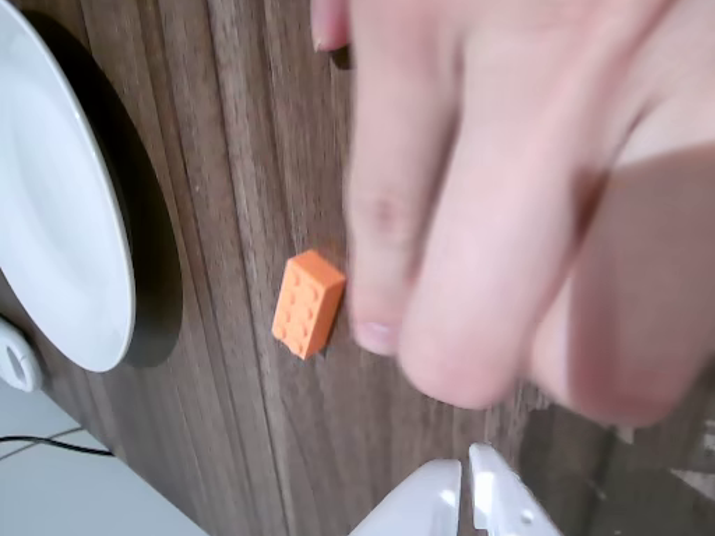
true width of the lego block	2.0 centimetres.
the plate z distance from camera	27.0 centimetres.
the lego block major axis length	3.5 centimetres.
distance camera to the lego block	15.7 centimetres.
real distance the plate at x=56, y=214 to the lego block at x=309, y=304	20.3 centimetres.
